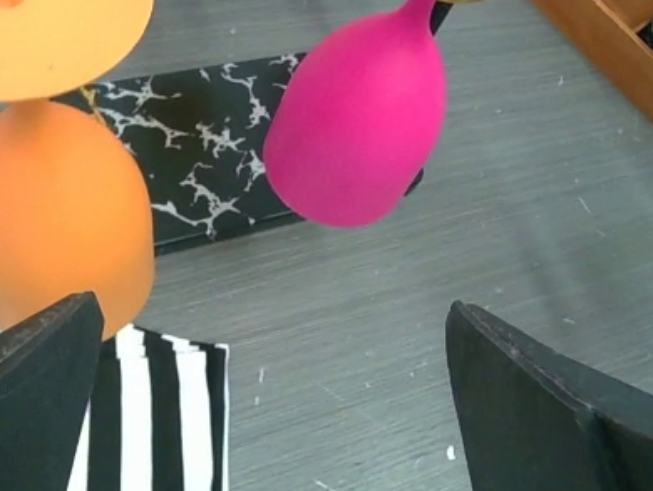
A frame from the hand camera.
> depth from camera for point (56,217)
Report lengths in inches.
It's 8.5 in away.
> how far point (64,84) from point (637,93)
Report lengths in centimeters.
Looks like 61.9 cm.
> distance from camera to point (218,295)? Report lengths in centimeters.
Its depth is about 44.9 cm.
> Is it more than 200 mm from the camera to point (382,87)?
yes
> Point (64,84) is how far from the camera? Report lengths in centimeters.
That's 14.9 cm.
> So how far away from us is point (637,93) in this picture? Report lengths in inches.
The camera is 25.3 in from point (637,93).
